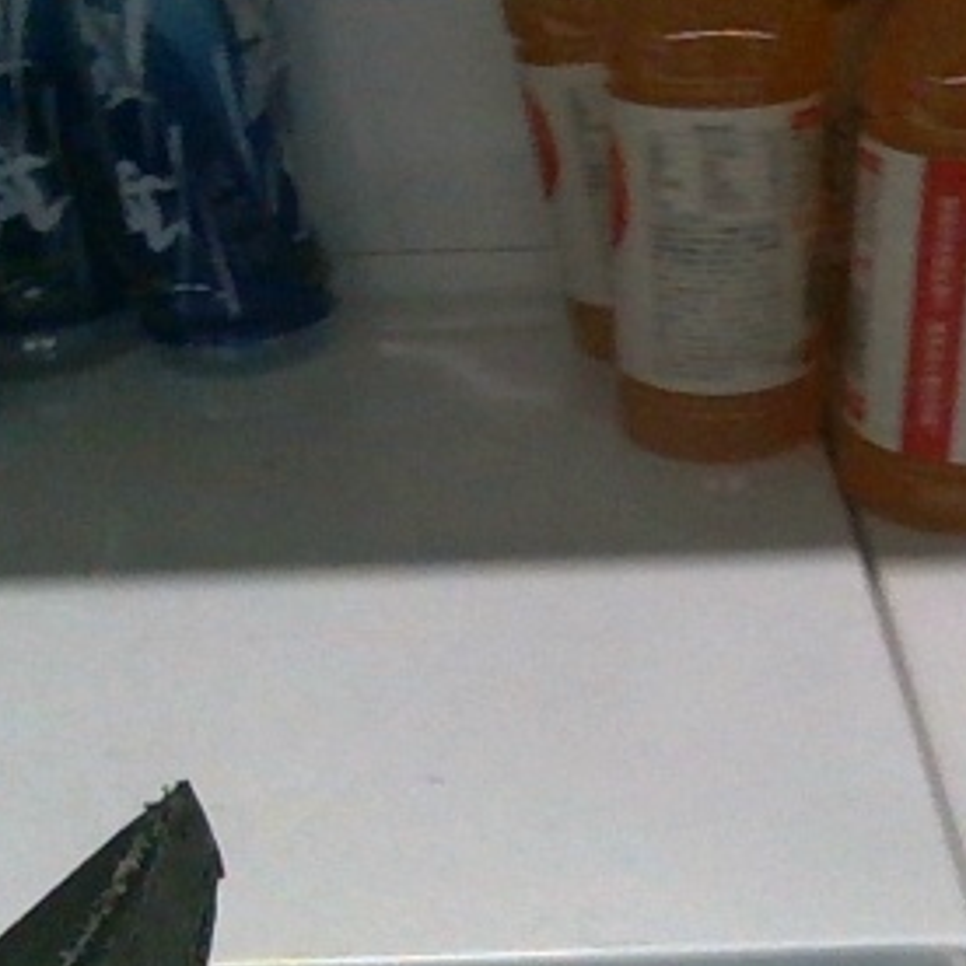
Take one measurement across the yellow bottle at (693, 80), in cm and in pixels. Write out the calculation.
Physical size ~ 5.9 cm
Edge pixels: (610, 80), (827, 80)
Size in pixels = 827 - 610 = 217 px
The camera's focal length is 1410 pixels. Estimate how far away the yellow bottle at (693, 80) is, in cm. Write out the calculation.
Depth = focal length * physical size / size in pixels = 1410 * 5.9 / 217 = 38.3 cm
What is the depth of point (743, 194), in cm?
38.5
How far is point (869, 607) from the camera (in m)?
0.360
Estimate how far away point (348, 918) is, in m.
0.270
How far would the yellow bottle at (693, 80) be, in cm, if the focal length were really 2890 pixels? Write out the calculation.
Depth = focal length * physical size / size in pixels = 2890 * 5.9 / 217 = 78.6 cm
